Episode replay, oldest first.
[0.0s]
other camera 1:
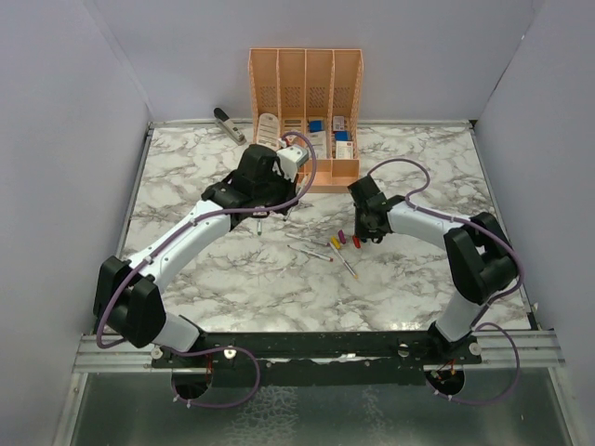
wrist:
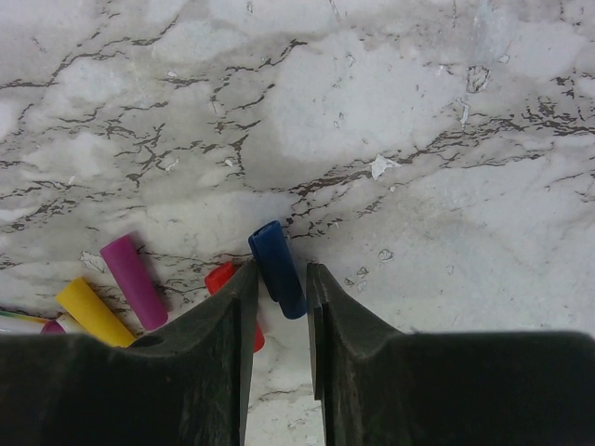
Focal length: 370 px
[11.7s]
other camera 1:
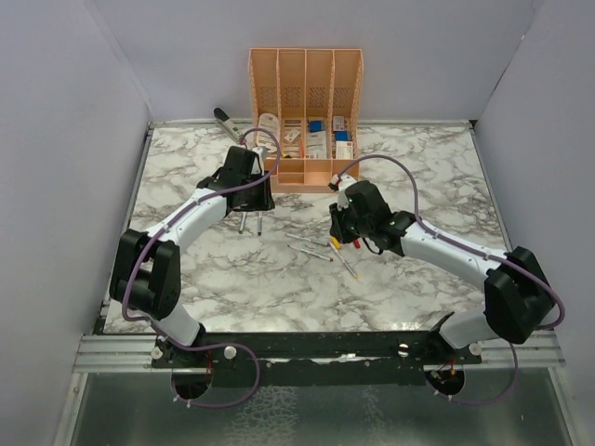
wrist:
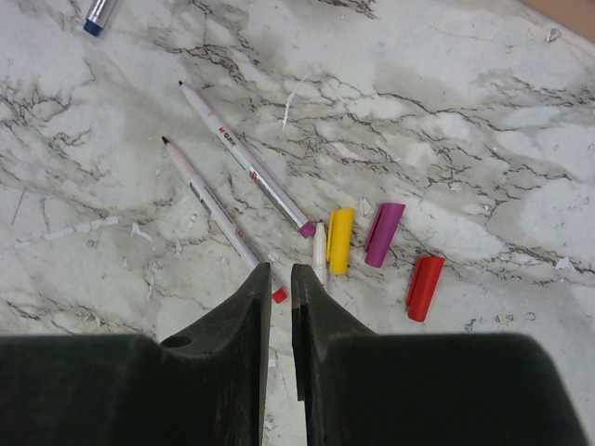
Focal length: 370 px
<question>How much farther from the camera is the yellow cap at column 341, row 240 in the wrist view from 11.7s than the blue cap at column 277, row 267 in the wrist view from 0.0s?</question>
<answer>3.2 inches.</answer>
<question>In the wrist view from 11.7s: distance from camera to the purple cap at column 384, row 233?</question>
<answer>Around 8.7 inches.</answer>
